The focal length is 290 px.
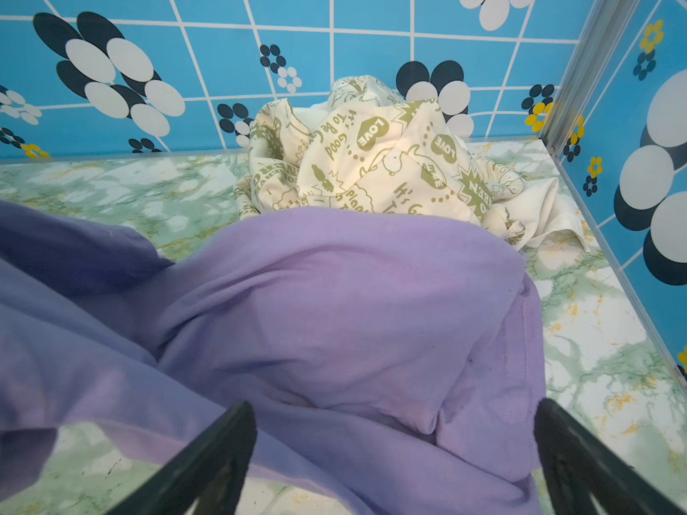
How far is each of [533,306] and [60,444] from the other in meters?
0.49

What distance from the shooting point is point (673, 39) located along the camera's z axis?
0.27 metres

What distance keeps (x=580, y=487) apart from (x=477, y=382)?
8.32 inches

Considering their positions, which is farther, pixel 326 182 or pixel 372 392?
pixel 326 182

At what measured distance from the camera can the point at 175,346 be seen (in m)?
0.25

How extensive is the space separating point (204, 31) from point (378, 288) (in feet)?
1.50

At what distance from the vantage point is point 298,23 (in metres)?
0.42

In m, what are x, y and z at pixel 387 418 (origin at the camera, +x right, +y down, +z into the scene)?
(0.042, 0.135, 0.260)

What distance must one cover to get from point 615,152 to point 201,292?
546mm

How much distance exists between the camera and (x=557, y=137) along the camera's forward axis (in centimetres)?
46.5

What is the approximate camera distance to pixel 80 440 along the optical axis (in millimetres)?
324

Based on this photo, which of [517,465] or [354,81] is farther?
[354,81]

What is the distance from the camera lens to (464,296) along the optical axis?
0.729 ft

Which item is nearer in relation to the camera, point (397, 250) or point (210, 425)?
point (210, 425)

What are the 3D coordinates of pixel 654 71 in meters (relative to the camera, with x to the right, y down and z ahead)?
(0.386, -0.219, 0.293)

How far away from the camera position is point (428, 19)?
15.26 inches

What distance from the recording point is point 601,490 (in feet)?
0.19

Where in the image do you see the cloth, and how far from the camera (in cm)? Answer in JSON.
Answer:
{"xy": [337, 312], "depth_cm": 20.9}
